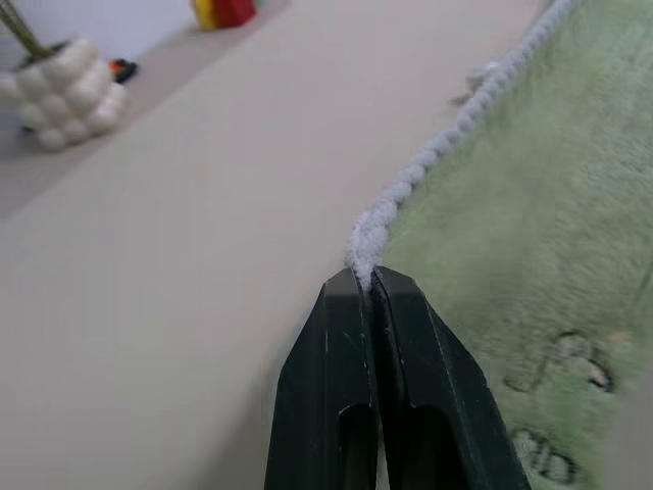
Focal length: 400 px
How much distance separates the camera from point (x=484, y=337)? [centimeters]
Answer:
about 10.9 centimeters
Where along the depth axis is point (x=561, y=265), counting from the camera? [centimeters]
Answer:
about 12.1 centimeters
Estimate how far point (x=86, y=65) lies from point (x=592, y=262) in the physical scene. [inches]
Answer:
about 18.6 inches
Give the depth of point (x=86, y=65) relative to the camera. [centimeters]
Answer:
about 40.4 centimeters
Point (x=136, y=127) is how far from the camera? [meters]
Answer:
about 0.397 meters
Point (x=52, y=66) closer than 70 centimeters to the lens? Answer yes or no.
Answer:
yes
